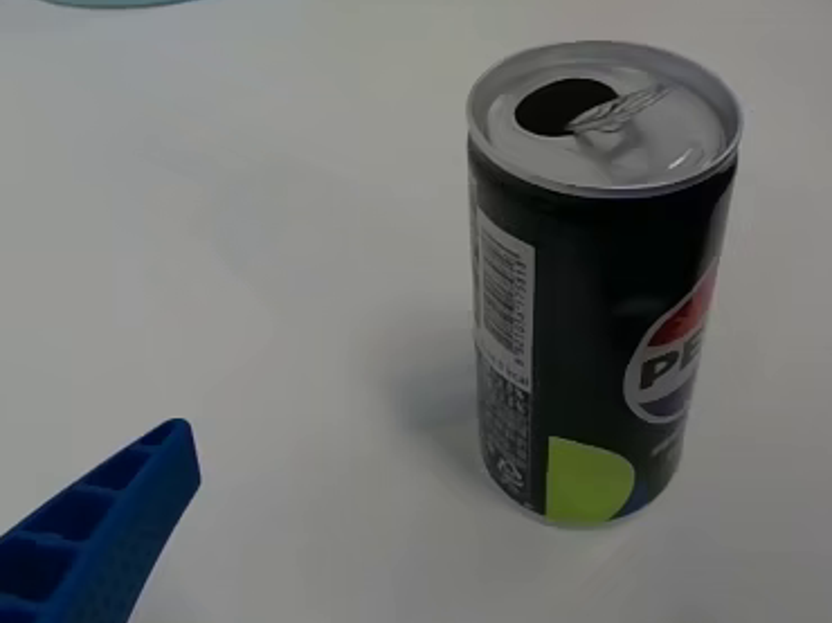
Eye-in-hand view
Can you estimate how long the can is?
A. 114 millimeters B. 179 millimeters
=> A. 114 millimeters
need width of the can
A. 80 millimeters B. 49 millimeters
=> B. 49 millimeters
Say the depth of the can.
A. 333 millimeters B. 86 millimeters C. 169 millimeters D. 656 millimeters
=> C. 169 millimeters
